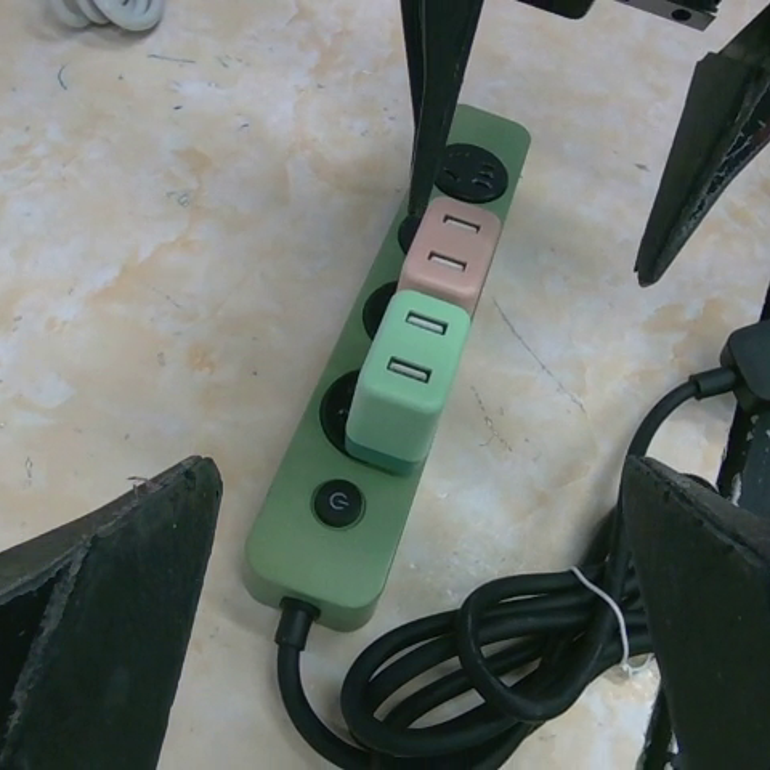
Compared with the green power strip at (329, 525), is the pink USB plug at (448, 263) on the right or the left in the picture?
Right

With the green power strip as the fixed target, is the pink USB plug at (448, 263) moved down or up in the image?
Down

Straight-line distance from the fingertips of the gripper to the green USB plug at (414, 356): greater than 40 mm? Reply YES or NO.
YES

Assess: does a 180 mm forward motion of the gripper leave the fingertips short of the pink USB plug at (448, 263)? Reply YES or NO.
NO

